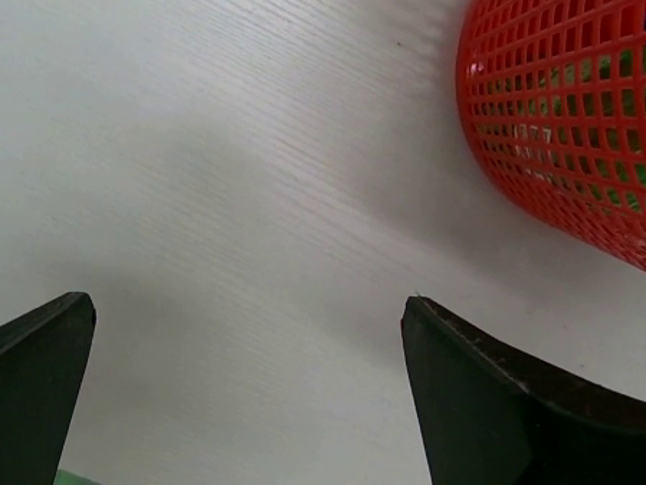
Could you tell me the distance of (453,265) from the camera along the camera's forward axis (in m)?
0.330

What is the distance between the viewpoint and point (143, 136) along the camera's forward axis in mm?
281

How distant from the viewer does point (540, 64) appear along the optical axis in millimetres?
214

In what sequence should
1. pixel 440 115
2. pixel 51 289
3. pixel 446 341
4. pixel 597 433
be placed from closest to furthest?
pixel 597 433
pixel 446 341
pixel 51 289
pixel 440 115

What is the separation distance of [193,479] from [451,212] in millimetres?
212

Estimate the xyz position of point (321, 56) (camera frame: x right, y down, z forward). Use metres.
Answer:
(-0.001, -0.096, 0.293)

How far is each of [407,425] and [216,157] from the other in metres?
0.193

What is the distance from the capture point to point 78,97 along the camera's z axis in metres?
0.270

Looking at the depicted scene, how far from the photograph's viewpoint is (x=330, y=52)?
0.964 ft

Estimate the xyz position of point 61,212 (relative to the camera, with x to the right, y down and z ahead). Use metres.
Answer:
(-0.134, -0.016, 0.278)

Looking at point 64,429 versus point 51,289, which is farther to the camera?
point 51,289

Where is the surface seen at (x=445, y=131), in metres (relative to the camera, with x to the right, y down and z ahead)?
(0.066, -0.060, 0.315)

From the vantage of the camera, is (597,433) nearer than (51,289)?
Yes

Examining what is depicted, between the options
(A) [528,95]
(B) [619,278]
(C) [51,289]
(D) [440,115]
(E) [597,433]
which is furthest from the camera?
(B) [619,278]

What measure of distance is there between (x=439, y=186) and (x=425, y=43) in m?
0.076

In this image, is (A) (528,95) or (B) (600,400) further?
(A) (528,95)

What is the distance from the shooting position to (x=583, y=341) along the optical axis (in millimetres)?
357

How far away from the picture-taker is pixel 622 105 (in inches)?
6.70

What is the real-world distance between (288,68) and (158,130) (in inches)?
2.90

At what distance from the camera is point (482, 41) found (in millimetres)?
271

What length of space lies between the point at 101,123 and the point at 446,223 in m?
0.193

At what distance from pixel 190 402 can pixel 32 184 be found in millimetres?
145

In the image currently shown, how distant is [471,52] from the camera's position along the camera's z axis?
285mm
